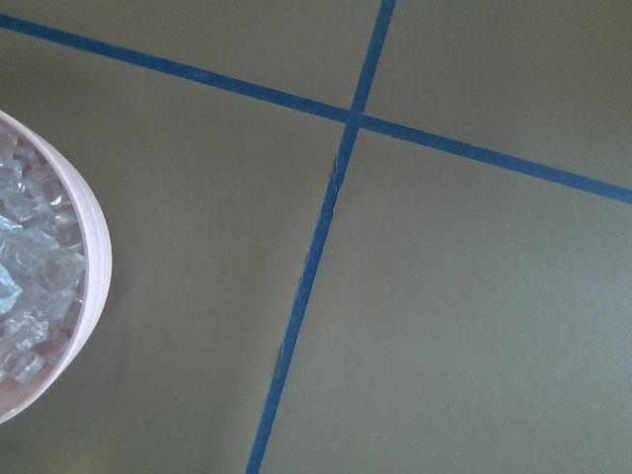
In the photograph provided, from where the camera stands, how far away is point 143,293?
0.353 metres

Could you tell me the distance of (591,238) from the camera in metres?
0.346

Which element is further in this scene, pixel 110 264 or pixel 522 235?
pixel 522 235

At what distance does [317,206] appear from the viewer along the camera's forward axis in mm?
348

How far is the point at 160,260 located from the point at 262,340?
10.0cm

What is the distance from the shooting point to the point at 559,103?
34.3 cm

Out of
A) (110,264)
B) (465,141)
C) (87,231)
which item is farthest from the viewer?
(465,141)

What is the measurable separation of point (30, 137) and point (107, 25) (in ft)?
0.462

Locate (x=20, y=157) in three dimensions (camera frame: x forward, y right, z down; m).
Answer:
(0.294, -0.192, -0.050)

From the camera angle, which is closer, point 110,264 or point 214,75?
point 110,264

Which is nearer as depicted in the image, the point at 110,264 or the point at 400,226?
the point at 110,264

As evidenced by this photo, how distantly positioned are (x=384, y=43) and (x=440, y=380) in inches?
10.24

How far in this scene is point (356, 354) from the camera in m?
0.352

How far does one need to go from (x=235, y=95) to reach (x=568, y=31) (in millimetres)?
254

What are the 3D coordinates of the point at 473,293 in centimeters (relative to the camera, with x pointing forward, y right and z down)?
(34.9, 12.0, 4.5)

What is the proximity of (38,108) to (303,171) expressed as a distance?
209 millimetres

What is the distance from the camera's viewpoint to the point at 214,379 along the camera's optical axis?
1.163 feet

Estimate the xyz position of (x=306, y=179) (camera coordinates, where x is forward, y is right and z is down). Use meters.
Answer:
(0.347, -0.008, -0.043)

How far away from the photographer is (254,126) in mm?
346

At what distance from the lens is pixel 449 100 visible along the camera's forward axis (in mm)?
344

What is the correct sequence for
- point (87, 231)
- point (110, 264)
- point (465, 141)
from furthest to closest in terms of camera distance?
point (465, 141) > point (110, 264) > point (87, 231)

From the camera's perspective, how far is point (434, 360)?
0.352 metres

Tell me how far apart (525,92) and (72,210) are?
33.1cm
